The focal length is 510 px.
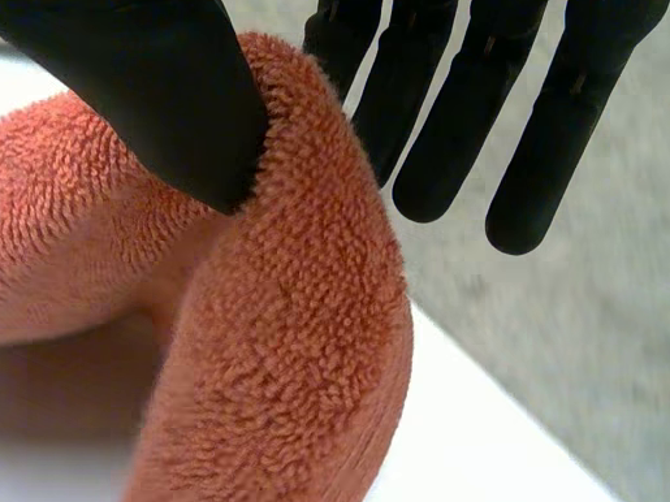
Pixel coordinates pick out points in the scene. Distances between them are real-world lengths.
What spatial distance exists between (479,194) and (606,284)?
17.0cm

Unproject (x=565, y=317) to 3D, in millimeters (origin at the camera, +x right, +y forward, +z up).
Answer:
(261, 572, -76)

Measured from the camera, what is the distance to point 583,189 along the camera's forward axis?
1.782 ft

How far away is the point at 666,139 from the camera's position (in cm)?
49.9

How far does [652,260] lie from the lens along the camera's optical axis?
1.712 feet

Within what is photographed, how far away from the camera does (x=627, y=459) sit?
56.1 centimetres

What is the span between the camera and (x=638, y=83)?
0.503m

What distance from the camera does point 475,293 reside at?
618mm

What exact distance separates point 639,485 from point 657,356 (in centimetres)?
15.1

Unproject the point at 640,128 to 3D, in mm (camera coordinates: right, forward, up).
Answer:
(315, 508, 127)

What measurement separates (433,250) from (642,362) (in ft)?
0.850

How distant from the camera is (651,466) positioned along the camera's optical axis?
552mm

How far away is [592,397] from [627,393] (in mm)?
37

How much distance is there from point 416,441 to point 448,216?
0.921ft

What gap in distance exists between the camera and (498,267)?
1.964ft

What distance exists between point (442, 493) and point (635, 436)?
289 millimetres

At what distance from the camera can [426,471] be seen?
41.6cm

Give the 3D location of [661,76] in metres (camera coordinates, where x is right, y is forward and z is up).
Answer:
(0.328, 0.492, 0.176)
